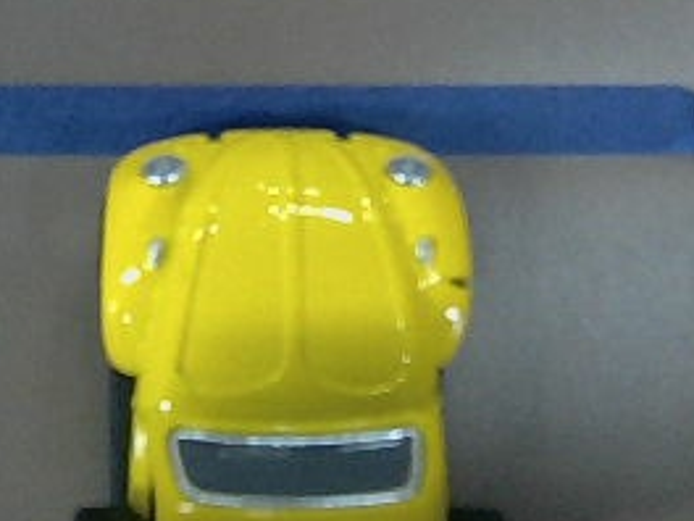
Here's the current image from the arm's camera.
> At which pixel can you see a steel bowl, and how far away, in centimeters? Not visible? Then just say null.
null
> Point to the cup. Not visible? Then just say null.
null
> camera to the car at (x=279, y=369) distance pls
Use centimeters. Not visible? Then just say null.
14.3 centimetres.
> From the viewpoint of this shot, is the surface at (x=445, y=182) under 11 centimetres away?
Nope.
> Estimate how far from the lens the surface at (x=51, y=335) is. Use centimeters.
17.6 centimetres.
